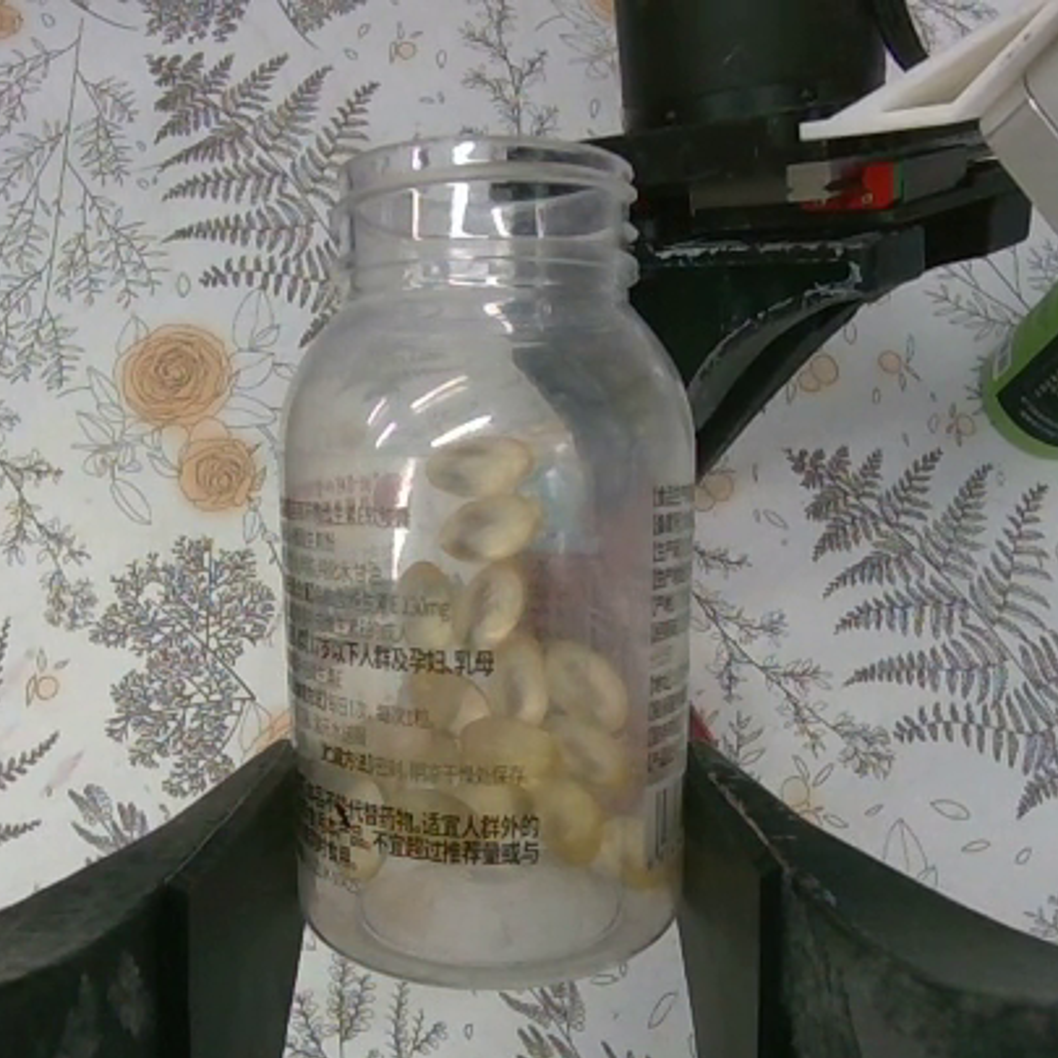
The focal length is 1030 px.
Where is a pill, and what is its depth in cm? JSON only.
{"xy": [489, 529], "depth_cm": 10.7}
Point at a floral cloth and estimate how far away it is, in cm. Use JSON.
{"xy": [1022, 672], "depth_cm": 33.5}
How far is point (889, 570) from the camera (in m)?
0.344
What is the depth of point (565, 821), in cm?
11.2
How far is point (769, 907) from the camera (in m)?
0.092
